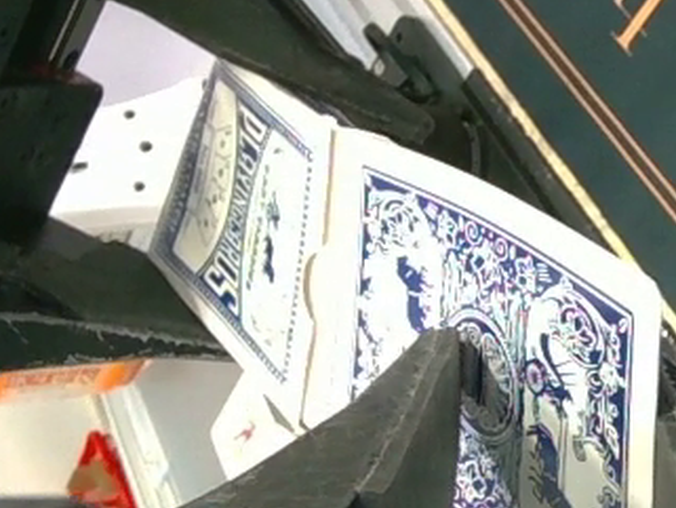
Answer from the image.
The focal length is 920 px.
| point x=184, y=270 vs point x=609, y=369 nearer | Point x=609, y=369 |
| point x=1, y=133 distance to camera | 217 mm |
| real distance point x=626, y=57 to point x=394, y=104 | 254 mm |
| est. distance point x=609, y=369 to point x=184, y=270 | 146 mm |
